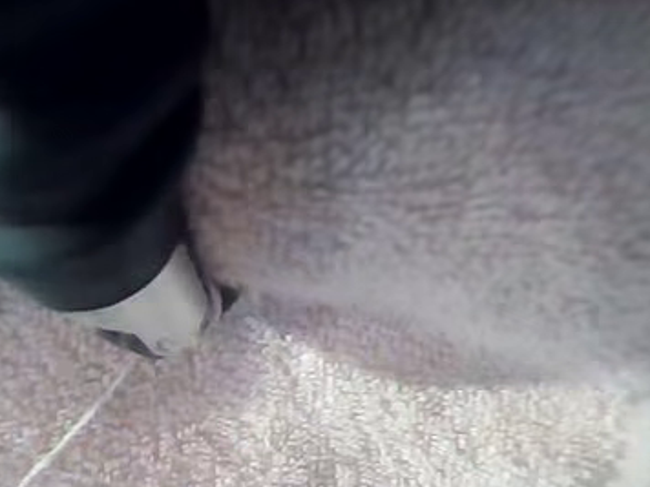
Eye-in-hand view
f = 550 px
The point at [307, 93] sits 7.7 cm from the camera.
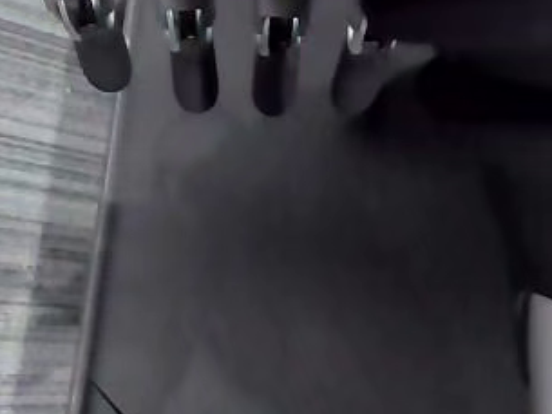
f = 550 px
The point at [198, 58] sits 15.8 cm from the camera.
